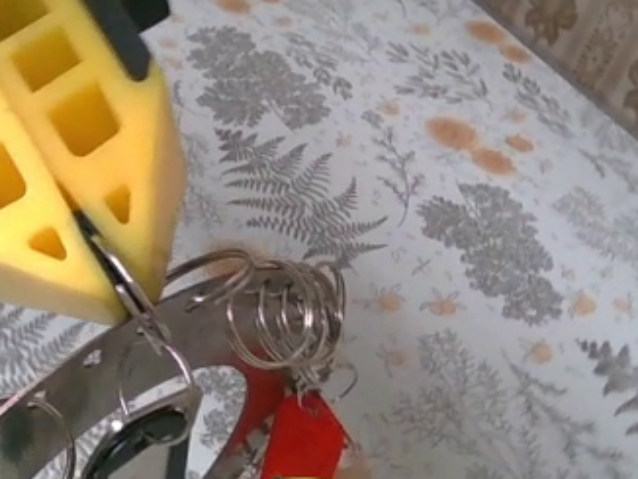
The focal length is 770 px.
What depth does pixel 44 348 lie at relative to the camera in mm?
411

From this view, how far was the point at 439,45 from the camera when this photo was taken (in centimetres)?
72.9

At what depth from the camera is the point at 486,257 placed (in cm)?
53.7

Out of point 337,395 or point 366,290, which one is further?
point 366,290

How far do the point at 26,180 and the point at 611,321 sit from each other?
0.465 meters

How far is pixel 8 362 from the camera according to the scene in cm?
40.0

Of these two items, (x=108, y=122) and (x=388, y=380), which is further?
(x=388, y=380)

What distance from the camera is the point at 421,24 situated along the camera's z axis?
0.751 m

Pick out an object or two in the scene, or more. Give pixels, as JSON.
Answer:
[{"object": "red-headed key", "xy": [294, 446]}]

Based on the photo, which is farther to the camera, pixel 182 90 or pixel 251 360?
pixel 182 90

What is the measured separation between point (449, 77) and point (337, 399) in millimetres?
364

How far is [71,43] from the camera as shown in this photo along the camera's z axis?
0.126 m

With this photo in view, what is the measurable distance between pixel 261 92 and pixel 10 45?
1.663 ft

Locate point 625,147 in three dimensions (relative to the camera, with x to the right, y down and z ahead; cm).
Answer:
(24.8, -7.6, 66.4)

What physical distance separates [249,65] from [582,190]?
0.282 meters

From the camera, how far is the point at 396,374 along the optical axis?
45.1 centimetres

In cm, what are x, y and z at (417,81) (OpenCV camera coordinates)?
(8.4, -13.7, 67.7)

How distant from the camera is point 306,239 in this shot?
514mm
